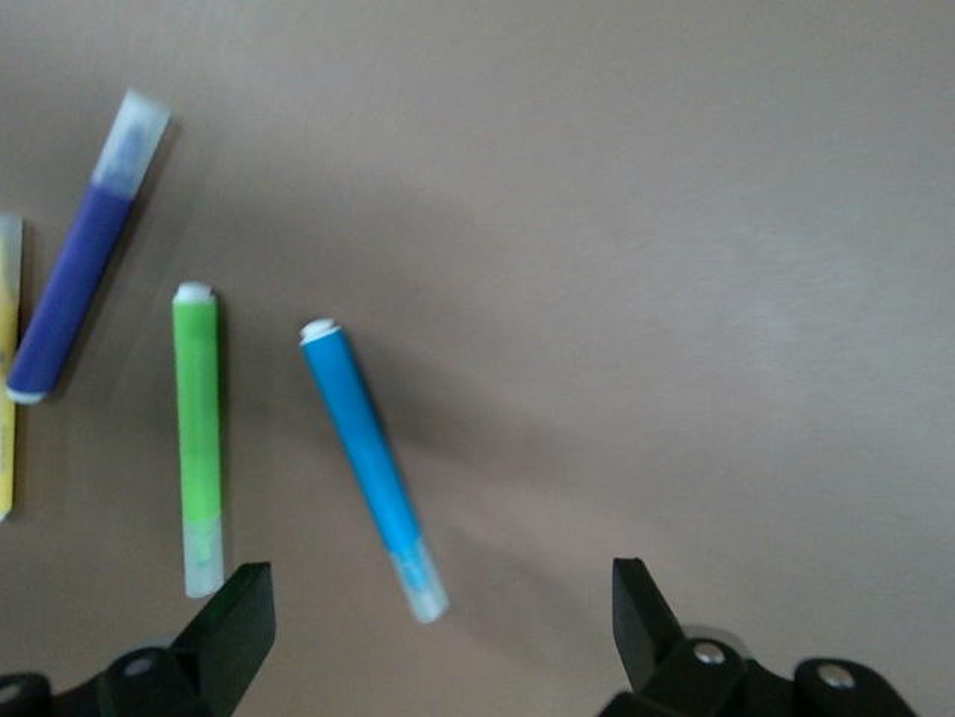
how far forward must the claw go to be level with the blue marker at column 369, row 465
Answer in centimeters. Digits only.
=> 6.6
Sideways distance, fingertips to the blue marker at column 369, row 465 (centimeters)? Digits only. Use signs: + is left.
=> +3.3
